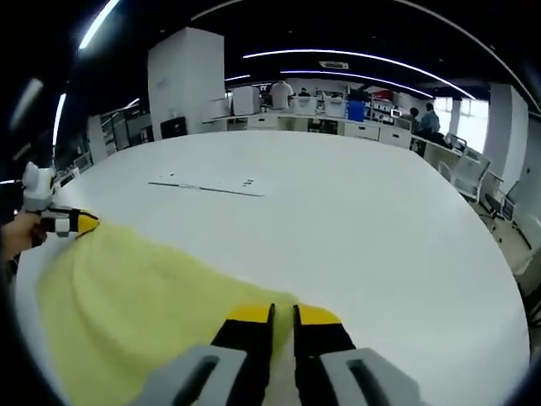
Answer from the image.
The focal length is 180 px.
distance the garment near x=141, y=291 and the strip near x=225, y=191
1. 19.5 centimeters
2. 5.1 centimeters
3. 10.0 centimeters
1. 19.5 centimeters
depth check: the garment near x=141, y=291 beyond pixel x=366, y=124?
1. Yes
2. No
2. No
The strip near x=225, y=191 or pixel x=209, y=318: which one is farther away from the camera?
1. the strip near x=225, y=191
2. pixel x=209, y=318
1. the strip near x=225, y=191
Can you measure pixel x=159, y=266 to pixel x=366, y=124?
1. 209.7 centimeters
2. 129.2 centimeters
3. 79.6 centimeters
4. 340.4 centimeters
1. 209.7 centimeters
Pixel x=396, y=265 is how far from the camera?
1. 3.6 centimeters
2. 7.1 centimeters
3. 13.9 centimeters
3. 13.9 centimeters
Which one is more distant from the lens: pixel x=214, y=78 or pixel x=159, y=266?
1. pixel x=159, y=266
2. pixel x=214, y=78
2. pixel x=214, y=78
